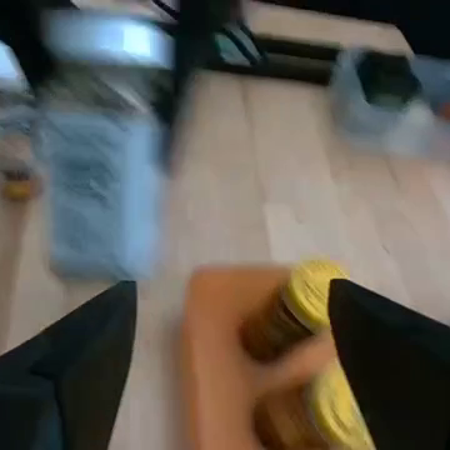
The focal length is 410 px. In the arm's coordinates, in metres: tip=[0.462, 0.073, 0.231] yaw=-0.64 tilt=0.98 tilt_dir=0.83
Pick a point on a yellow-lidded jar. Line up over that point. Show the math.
Yellow-lidded jar: at (294, 316)
Spot straight below the gripper: (160, 432)
Error right in the picture: about 0.078 m
Error up in the picture: about 0.058 m
Picture right, in the arm's axes = (cos(yaw), sin(yaw)) = (cos(-0.64), sin(-0.64)) = (0.802, -0.597)
Picture up, in the arm's axes = (-sin(yaw), cos(yaw)) = (0.597, 0.802)
Move = error right * picture right + error up * picture up = 0.078 * (0.802, -0.597) + 0.058 * (0.597, 0.802) = (0.097, 0.000) m
Goal = tip + move = (0.462, 0.073) + (0.097, 0.000) = (0.559, 0.073) m
Distance to move = sqrt(0.097^2 + 0.000^2) = 0.097 m
Lined up to begin with (within 0.02 m)? 0.097 >= 0.02, so no
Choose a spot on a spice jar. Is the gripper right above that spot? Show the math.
Spice jar: at (308, 416)
Spot straight below the gripper: (160, 432)
Error right in the picture: about 0.080 m
Error up in the picture: about -0.003 m
Picture right, in the arm's axes = (cos(yaw), sin(yaw)) = (cos(-0.64), sin(-0.64)) = (0.802, -0.597)
Picture up, in the arm's axes = (-sin(yaw), cos(yaw)) = (0.597, 0.802)
Move = error right * picture right + error up * picture up = 0.080 * (0.802, -0.597) + (-0.003) * (0.597, 0.802) = (0.062, -0.050) m
Goal = tip + move = (0.462, 0.073) + (0.062, -0.050) = (0.524, 0.023) m
Distance to move = sqrt(0.062^2 + (-0.050)^2) = 0.080 m
Lined up (within 0.02 m)? 0.080 >= 0.02, so no
